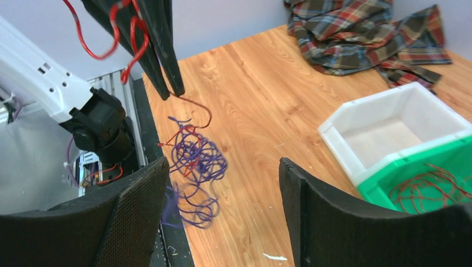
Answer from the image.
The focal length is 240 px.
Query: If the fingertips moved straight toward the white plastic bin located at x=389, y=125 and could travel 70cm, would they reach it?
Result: Yes
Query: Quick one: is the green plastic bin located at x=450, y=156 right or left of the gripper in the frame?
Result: Right
